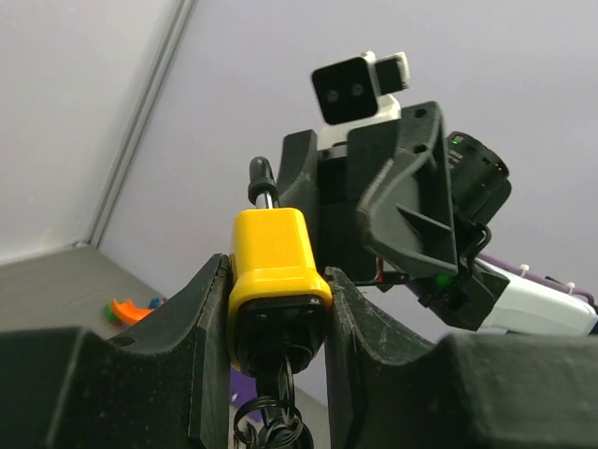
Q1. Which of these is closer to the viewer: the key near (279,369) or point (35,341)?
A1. point (35,341)

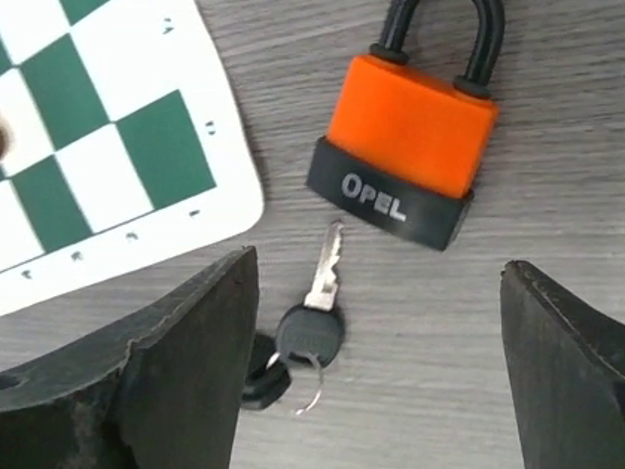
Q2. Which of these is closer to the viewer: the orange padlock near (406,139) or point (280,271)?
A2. the orange padlock near (406,139)

